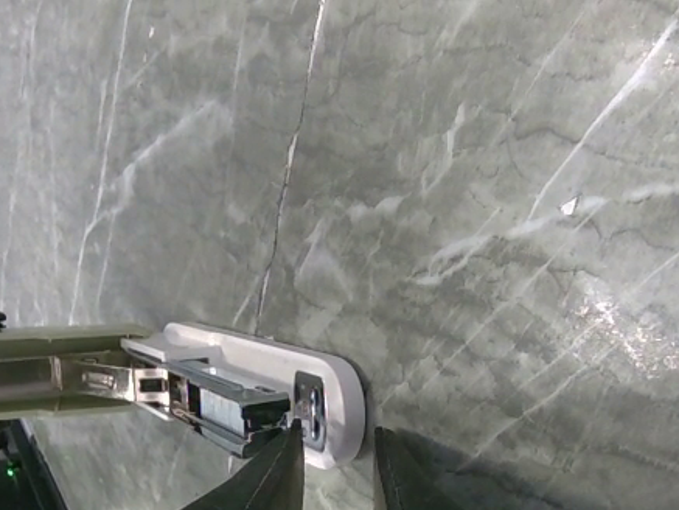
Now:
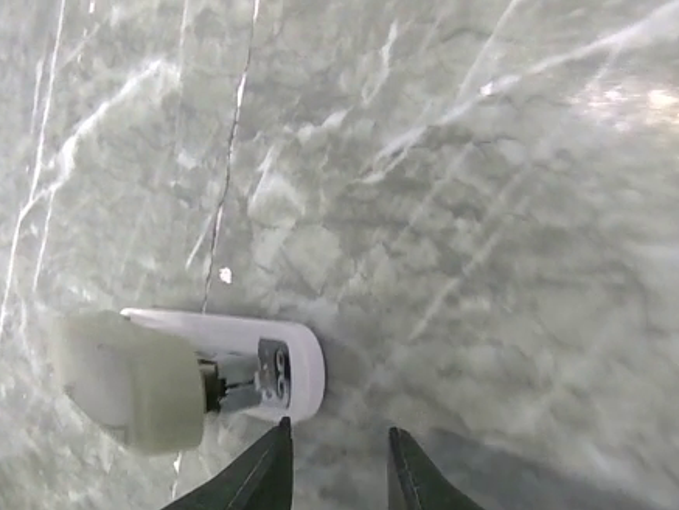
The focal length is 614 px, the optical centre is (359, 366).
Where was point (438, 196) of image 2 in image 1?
[501, 320]
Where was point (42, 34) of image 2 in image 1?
[107, 53]
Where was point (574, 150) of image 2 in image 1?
[673, 307]
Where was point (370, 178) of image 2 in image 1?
[424, 279]
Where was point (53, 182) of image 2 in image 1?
[114, 206]
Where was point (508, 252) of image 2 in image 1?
[579, 406]
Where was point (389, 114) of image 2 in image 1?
[450, 211]
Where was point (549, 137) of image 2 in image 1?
[642, 284]
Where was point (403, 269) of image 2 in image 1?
[455, 391]
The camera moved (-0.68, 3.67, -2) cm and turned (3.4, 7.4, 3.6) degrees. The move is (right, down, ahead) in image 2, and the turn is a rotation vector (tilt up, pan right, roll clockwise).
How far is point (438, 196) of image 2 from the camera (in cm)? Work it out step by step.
Same point in image 1: (501, 320)
Lens distortion: small
Without the rotation = (501, 320) rotated by (-3.4, -7.4, -3.6) degrees = (417, 351)
Disparity in y = 351 - 196 = 155 px
Pixels from centre = 351 - 366 = -15 px
Depth = (focal length * move down - pixels from centre * move ahead) / disparity = (614 * 3.67 - (-15) * (-2)) / 155 = (2253.38 - 30) / 155 = 2223.38 / 155 = 14.3 cm
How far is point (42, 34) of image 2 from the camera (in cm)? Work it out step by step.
Same point in image 1: (107, 53)
Lens distortion: small
Without the rotation = (107, 53) rotated by (-3.4, -7.4, -3.6) degrees = (-2, 98)
Disparity in y = 98 - 34 = 64 px
Pixels from centre = 98 - 366 = -268 px
Depth = (focal length * move down - pixels from centre * move ahead) / disparity = (614 * 3.67 - (-268) * (-2)) / 64 = (2253.38 - 536) / 64 = 1717.38 / 64 = 26.8 cm
